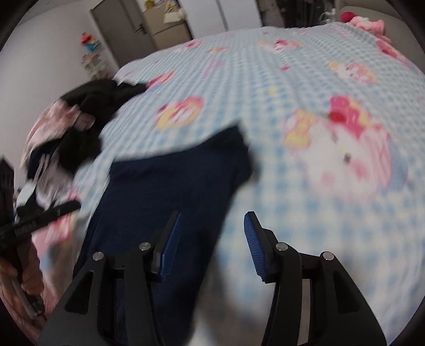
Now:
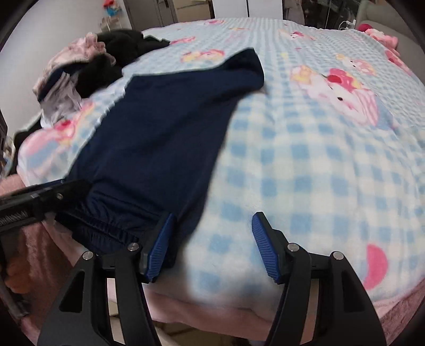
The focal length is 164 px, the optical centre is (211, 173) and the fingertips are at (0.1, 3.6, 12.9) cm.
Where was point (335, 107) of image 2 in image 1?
[341, 187]
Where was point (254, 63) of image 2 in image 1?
[239, 142]
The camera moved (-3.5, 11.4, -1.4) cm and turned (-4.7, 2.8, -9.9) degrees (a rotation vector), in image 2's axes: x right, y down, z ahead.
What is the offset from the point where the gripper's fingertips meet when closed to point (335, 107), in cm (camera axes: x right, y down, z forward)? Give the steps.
Match in image 1: (341, 187)
Lens distortion: too large to triangulate
Depth ≈ 15.2 cm
Right of the camera ≈ 15.9 cm
Down from the camera ≈ -8.5 cm
From the fingertips = (right, down, depth) - fingertips = (15.9, -8.5, 15.2) - (0.1, 3.6, 12.9) = (15.8, -12.1, 2.3) cm
Would closing now pinch that exact spot? no
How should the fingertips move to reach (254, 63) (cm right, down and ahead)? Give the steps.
Match in image 1: (239, 142)
Lens distortion: too large to triangulate
Depth ≈ 18.1 cm
Right of the camera ≈ 5.9 cm
Down from the camera ≈ -15.1 cm
From the fingertips = (right, down, depth) - fingertips = (5.9, -15.1, 18.1) - (0.1, 3.6, 12.9) = (5.8, -18.7, 5.2) cm
Would closing now pinch that exact spot? no
